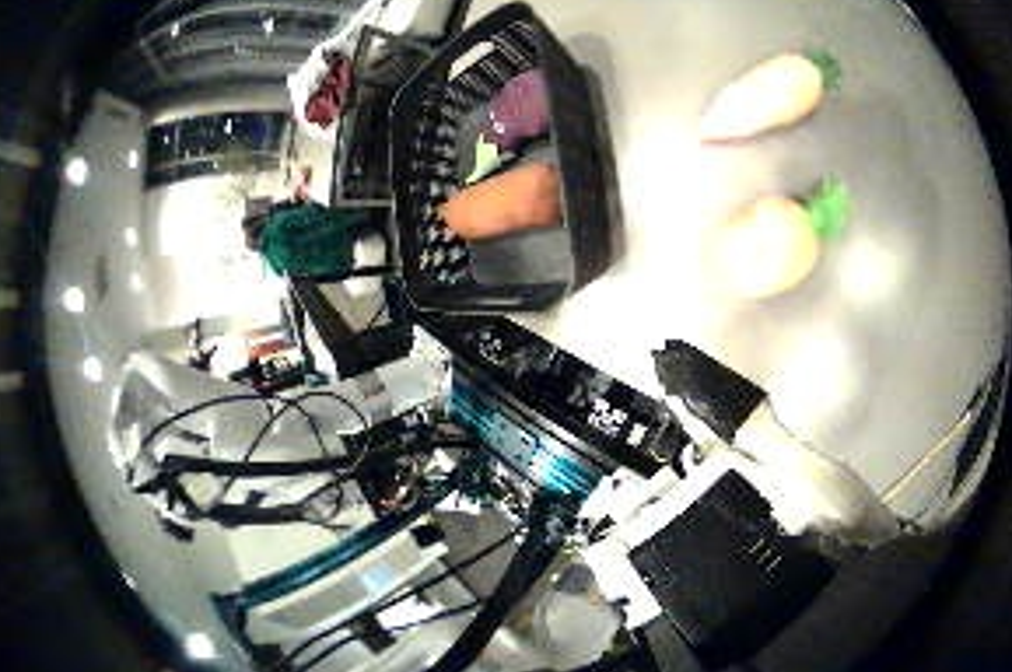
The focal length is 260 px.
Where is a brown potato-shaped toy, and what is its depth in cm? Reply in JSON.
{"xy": [509, 201], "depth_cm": 31.4}
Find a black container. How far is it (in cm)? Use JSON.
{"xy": [576, 145], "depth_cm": 24.1}
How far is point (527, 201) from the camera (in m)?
0.303
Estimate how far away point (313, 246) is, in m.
1.488
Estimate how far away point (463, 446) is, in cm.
48.5
